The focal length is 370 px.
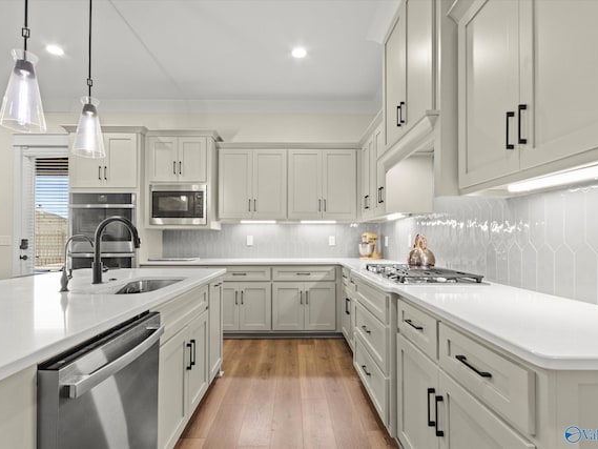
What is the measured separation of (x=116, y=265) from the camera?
13.1 feet

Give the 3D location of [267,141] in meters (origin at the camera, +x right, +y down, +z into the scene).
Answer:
(-0.40, -1.05, 4.65)

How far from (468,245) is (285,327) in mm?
2414

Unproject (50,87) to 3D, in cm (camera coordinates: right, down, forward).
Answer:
(-295, -162, 430)

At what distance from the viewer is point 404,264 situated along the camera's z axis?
3.41 meters

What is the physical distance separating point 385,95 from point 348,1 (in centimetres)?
76

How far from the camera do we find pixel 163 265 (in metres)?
4.07

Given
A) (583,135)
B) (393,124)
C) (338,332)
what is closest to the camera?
(583,135)

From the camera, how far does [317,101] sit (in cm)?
470

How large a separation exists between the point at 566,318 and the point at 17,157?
18.8 ft

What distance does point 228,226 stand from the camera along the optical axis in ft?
15.7

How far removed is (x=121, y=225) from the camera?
4.02 meters

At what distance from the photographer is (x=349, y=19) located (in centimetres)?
293

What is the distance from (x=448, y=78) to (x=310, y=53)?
2025mm

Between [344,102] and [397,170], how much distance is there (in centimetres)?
218

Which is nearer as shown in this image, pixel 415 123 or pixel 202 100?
pixel 415 123

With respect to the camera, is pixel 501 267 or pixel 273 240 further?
pixel 273 240

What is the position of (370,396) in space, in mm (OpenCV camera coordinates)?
(484, 1170, 2498)

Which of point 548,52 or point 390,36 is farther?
point 390,36

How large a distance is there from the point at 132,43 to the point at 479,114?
10.1 ft

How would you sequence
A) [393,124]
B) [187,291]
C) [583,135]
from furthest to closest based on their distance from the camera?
[393,124], [187,291], [583,135]

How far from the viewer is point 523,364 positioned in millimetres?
911

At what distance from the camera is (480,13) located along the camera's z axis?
155 centimetres
